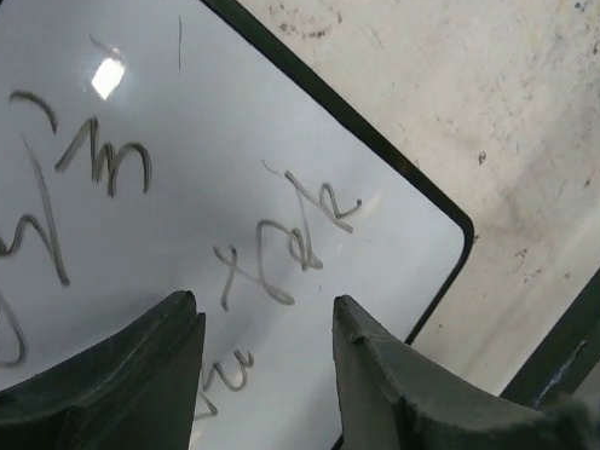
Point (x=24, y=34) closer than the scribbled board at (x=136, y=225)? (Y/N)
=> Y
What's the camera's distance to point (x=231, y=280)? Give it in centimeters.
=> 16.6 cm
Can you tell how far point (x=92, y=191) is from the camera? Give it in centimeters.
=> 12.9 cm
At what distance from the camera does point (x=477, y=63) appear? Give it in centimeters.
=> 19.4 cm
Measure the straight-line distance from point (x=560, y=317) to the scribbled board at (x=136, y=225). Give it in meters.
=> 0.320 m
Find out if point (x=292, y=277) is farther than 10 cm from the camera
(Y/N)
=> Y
